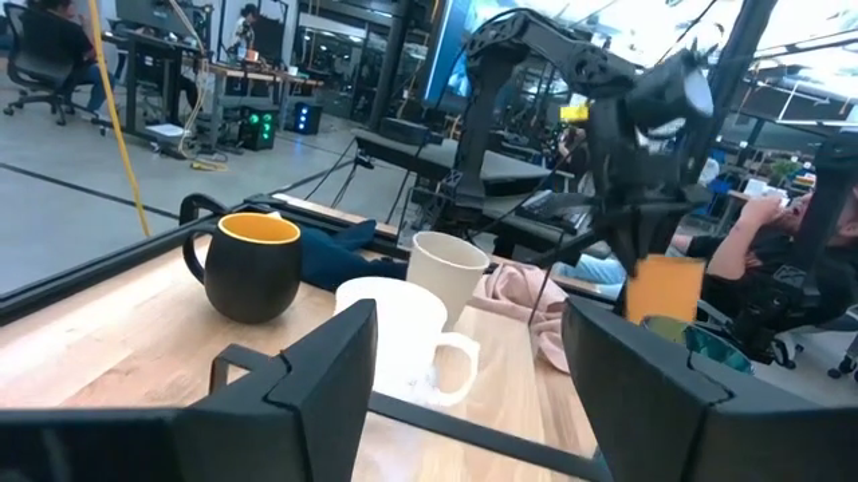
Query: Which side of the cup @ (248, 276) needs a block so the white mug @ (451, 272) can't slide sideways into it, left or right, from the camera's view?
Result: Right.
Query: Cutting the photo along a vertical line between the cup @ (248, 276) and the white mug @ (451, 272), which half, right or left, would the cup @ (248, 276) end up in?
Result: Left.
